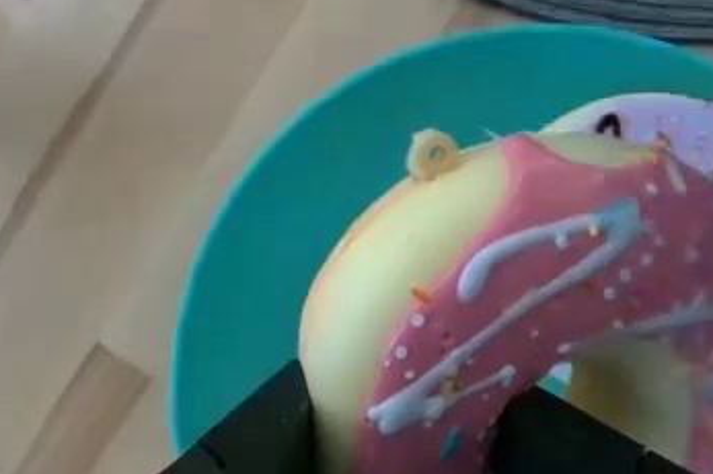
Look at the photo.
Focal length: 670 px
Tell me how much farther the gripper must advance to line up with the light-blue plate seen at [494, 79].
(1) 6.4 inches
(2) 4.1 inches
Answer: 2
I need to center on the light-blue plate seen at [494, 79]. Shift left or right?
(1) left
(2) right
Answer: 2
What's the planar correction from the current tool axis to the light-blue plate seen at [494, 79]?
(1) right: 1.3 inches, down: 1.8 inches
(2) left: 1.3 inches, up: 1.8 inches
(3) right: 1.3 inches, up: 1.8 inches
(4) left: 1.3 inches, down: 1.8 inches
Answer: 3
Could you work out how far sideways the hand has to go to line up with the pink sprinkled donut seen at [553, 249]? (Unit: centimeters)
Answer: Right: 1.6 centimeters.
